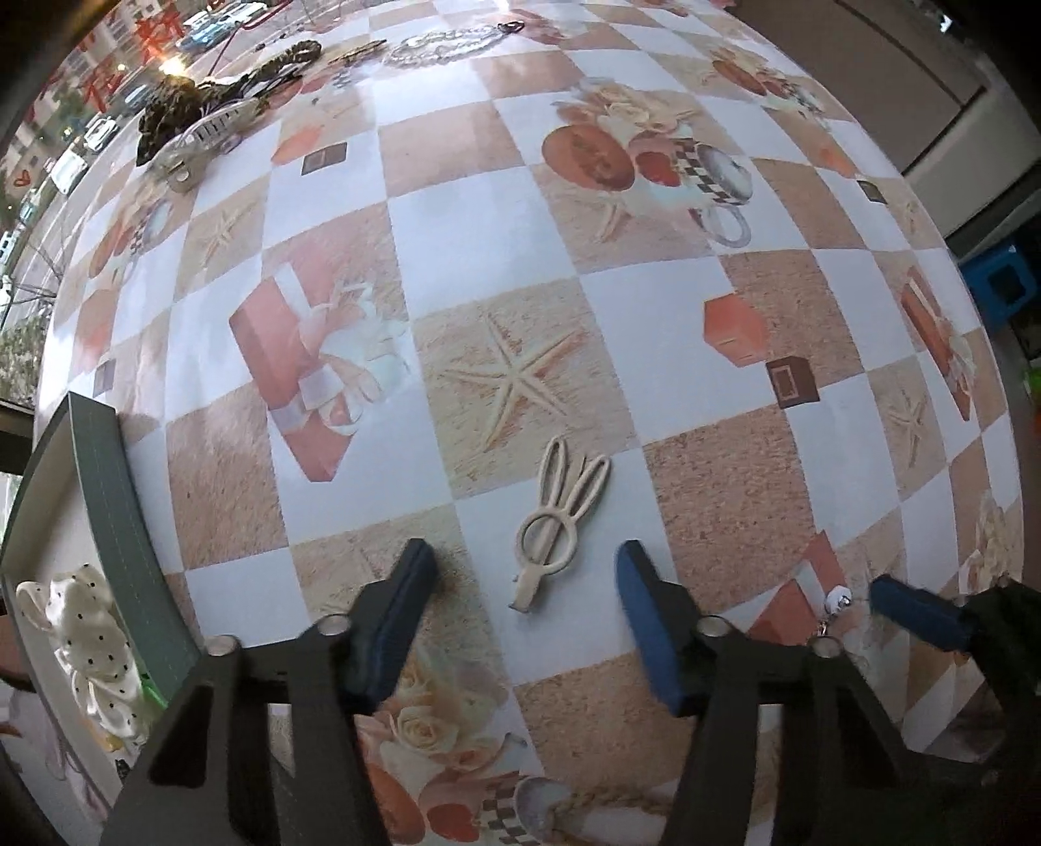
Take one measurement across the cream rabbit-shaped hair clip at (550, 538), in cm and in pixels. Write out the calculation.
Real span ≈ 4.7 cm
Edge pixels: (527, 610), (574, 469)
Span in pixels = sqrt((574 - 527)^2 + (610 - 469)^2) = 149 px
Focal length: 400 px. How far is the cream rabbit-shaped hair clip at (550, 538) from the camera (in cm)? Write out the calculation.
Distance from the camera = focal length * real span / span in pixels = 400 * 4.7 / 149 = 12.6 cm
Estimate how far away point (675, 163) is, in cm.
15.2
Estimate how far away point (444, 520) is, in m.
0.125
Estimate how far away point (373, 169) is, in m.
0.149
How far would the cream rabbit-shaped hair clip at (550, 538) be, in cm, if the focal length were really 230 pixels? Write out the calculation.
Distance from the camera = focal length * real span / span in pixels = 230 * 4.7 / 149 = 7.3 cm
